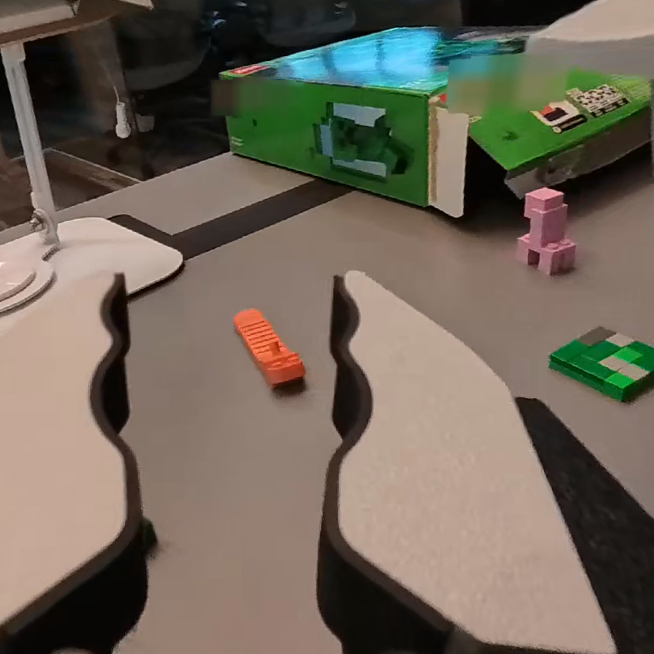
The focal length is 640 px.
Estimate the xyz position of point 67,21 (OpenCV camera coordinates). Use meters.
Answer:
(-0.161, -0.189, 0.373)

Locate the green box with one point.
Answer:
[384,114]

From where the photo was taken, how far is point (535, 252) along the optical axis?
356mm

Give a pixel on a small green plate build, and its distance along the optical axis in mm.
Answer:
[610, 359], 277 mm

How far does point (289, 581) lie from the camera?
0.200 meters

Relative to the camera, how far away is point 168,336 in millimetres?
333

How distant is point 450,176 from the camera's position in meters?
0.404

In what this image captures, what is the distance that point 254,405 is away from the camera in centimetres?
27.7

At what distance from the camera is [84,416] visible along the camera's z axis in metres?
0.084

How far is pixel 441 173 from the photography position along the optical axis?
0.412 meters

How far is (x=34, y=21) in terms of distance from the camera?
0.349 metres

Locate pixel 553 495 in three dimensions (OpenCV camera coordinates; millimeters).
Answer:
(27, 21, 83)
